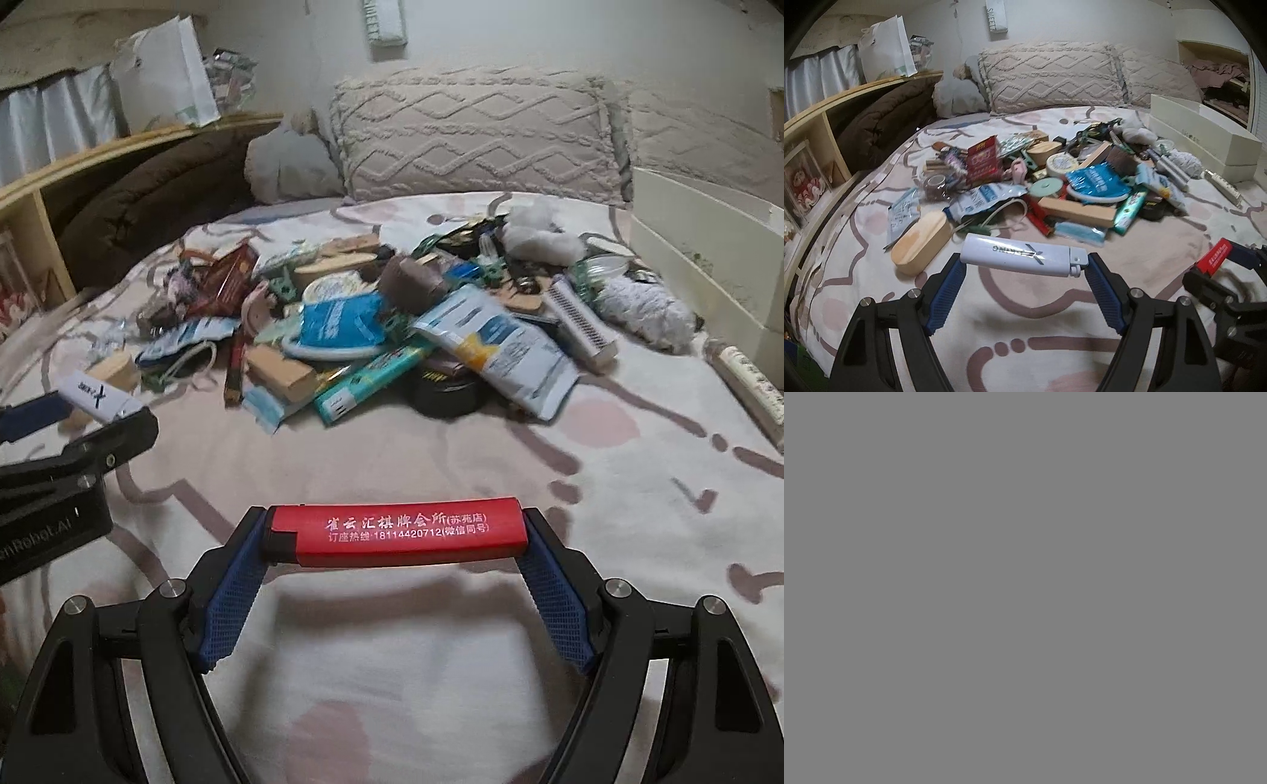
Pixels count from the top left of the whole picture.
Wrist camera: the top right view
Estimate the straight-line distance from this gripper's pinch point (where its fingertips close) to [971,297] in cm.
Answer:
6.6

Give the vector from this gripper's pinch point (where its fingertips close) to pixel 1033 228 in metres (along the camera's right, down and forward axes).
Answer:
(0.011, -0.010, 0.079)

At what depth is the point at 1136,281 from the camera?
13.2 cm

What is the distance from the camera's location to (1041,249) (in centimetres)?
10.6

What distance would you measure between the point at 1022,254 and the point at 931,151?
0.438 m

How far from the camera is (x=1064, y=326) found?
0.117 metres

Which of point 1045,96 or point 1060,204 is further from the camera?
point 1045,96

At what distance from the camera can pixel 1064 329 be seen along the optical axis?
11.5 centimetres

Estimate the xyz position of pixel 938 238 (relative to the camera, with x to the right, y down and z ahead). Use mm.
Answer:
(-94, 35, 188)

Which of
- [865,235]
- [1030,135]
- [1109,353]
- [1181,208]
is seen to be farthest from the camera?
[1030,135]

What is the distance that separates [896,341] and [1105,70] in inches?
42.71

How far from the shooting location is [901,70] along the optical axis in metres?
0.536

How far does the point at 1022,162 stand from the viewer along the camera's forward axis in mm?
268

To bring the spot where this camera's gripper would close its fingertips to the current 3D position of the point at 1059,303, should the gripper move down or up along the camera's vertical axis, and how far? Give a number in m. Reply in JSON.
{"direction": "down", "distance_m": 0.043}

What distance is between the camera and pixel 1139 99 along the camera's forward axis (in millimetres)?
687

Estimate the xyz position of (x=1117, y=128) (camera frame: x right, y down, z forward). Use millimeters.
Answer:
(199, -166, 332)

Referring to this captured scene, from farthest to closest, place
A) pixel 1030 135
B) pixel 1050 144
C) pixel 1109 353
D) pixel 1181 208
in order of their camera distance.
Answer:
1. pixel 1030 135
2. pixel 1050 144
3. pixel 1181 208
4. pixel 1109 353

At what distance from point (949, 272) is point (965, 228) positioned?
4.83 inches

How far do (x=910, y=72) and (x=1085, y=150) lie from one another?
0.891m

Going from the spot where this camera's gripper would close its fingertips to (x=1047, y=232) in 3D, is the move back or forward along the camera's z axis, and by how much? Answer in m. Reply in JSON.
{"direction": "forward", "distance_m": 0.066}

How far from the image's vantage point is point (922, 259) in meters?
0.167

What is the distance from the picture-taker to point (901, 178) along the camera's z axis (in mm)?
329

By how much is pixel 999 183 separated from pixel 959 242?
9.7 centimetres

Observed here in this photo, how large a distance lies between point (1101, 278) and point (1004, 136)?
436mm

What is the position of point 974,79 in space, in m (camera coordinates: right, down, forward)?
(-0.242, -0.629, 0.733)

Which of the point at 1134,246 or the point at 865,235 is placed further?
the point at 865,235

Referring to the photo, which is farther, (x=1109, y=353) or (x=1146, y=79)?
(x=1146, y=79)
